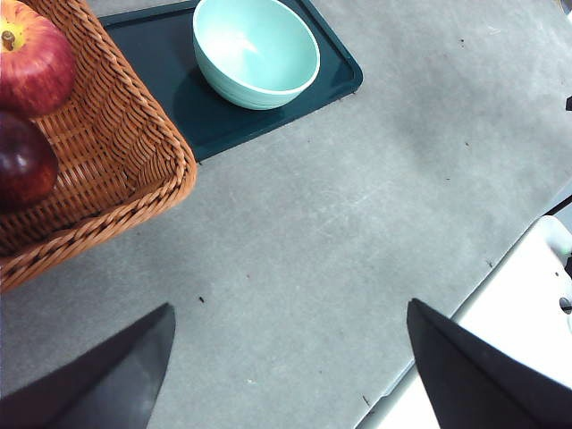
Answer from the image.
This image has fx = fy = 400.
**How far are the fingers' ends from the plum located at <26, 161>? Tell me briefly.**
8.4 inches in a straight line.

**how far is the basket located at <135, 117> in front of gripper along the direction its pointing
Answer in a sentence.**
That'd be 8.0 inches.

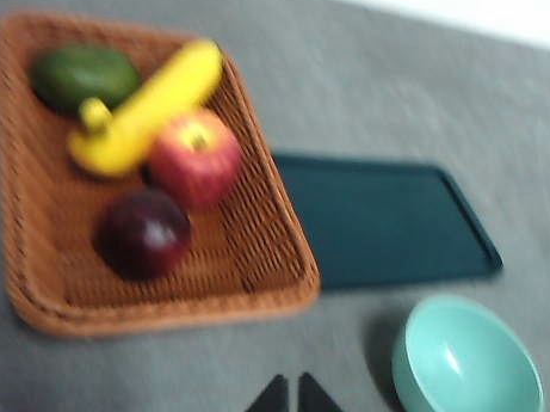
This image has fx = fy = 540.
**How far are the fingers' ends from the plum located at <146, 232>? Tell me briefly.**
9.7 inches in a straight line.

**how far is the red apple located at <193, 157> in front of gripper along the direction its pointing
Answer in a sentence.**
That'd be 11.3 inches.

